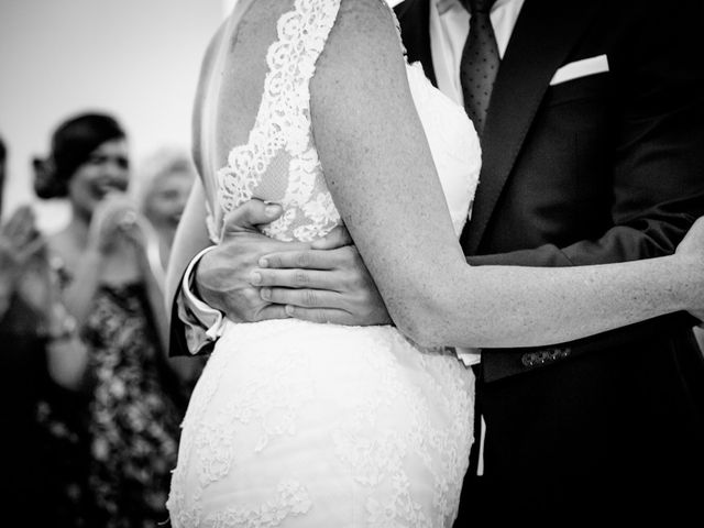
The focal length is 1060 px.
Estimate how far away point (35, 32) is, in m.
2.35
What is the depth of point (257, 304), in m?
1.04
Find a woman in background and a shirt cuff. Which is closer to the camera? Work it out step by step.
Woman in background: at (163, 221), depth ≈ 221.6 cm
Shirt cuff: at (198, 310), depth ≈ 112.6 cm
Comparison: 112.6 < 221.6
Answer: shirt cuff
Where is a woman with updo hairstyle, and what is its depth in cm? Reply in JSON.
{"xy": [113, 321], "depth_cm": 205.8}
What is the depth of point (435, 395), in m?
1.00
